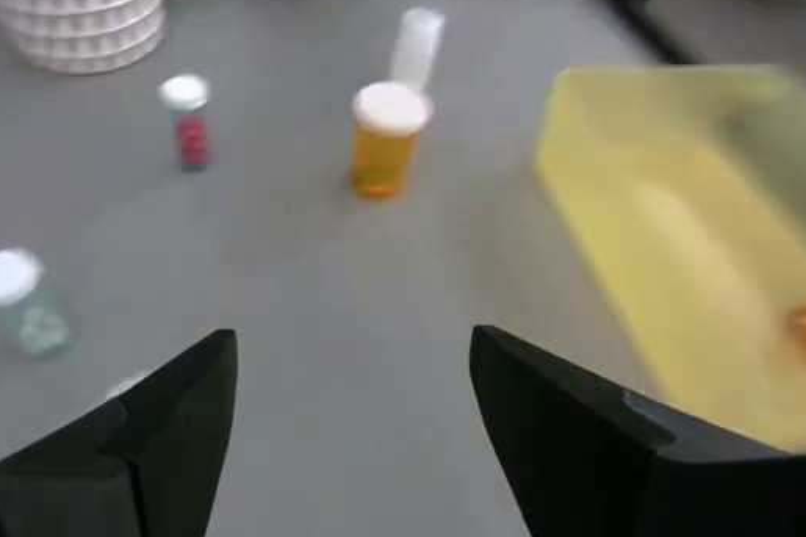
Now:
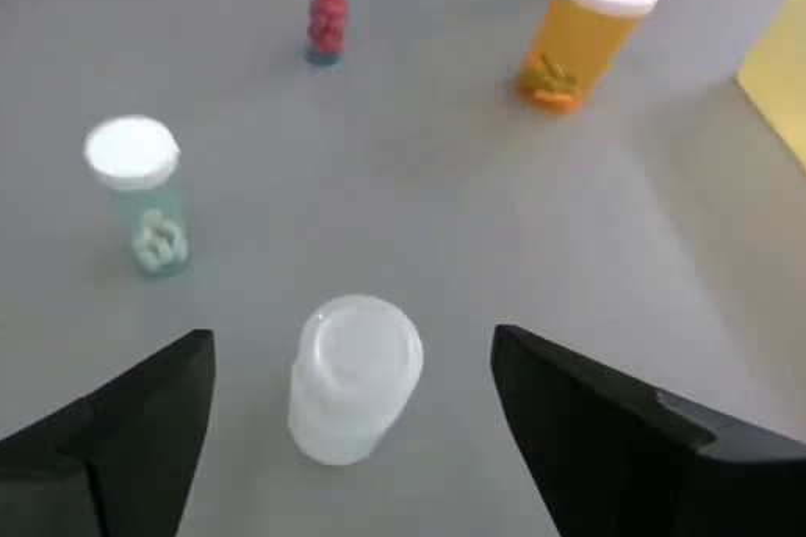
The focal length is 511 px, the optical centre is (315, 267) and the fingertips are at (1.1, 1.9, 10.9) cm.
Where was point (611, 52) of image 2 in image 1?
[406, 157]
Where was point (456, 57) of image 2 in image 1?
[303, 158]
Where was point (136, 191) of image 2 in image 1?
[8, 304]
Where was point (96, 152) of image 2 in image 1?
out of view
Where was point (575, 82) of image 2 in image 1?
[391, 174]
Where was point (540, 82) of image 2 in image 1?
[363, 180]
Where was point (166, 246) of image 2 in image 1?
[46, 335]
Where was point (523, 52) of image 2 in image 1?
[349, 156]
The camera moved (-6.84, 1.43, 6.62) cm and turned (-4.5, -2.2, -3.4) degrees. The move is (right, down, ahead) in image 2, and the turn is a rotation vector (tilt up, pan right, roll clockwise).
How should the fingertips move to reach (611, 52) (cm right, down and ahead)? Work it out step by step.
Same point in image 1: (406, 157)
Lens distortion: small
Corrected for the turn = (406, 157) rotated by (4.5, 2.2, 3.4) degrees = (436, 120)
Shift in x = 436 - 611 = -175 px
Pixels from centre = 436 - 315 = 121 px
Depth = (focal length * move right - pixels from centre * move ahead) / shift = (511 * (-6.84) - 121 * 6.62) / (-175) = (-3495.24 - 801.02) / (-175) = -4296.26 / (-175) = 24.6 cm
Right of the camera: about 14.5 cm
Down from the camera: about -10.5 cm
From the fingertips = (right, down, depth) - fingertips = (14.5, -10.5, 24.6) - (1.1, 1.9, 10.9) = (13.4, -12.4, 13.7) cm
If I closed now, would that point be between the fingertips? no
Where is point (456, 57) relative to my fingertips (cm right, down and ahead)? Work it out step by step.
Same point in image 1: (303, 158)
Lens distortion: small
Corrected for the turn = (303, 158) rotated by (4.5, 2.2, 3.4) degrees = (330, 115)
Shift in x = 330 - 456 = -126 px
Pixels from centre = 330 - 315 = 15 px
Depth = (focal length * move right - pixels from centre * move ahead) / shift = (511 * (-6.84) - 15 * 6.62) / (-126) = (-3495.24 - 99.3) / (-126) = -3594.54 / (-126) = 28.5 cm
Right of the camera: about 8.0 cm
Down from the camera: about -11.9 cm
From the fingertips = (right, down, depth) - fingertips = (8.0, -11.9, 28.5) - (1.1, 1.9, 10.9) = (6.9, -13.8, 17.6) cm
If I closed now, would that point be between the fingertips? no
